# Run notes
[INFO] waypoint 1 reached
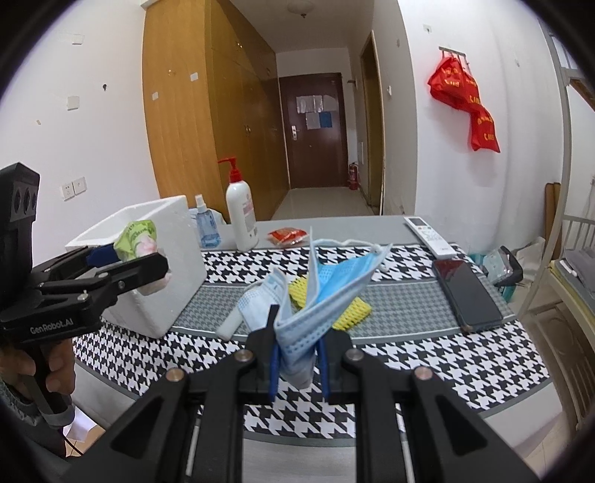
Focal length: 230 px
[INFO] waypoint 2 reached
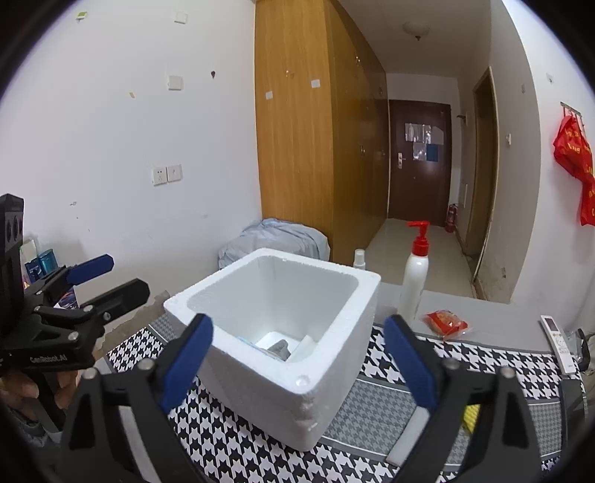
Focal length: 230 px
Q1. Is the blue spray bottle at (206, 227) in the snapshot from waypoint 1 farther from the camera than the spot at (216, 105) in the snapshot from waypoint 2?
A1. No.

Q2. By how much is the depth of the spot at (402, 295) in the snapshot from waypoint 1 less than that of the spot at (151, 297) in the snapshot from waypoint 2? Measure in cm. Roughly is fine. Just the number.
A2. 71

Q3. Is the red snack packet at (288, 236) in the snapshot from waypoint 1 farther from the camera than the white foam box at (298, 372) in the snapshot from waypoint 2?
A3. Yes.

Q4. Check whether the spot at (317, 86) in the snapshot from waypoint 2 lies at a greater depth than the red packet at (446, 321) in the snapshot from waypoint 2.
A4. Yes.

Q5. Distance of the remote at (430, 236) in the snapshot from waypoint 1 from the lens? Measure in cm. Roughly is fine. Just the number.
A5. 42

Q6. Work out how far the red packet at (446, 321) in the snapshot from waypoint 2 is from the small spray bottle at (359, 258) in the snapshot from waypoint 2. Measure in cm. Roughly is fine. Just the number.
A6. 21

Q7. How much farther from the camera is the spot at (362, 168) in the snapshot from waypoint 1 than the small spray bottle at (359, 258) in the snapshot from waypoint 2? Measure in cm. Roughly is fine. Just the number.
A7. 264

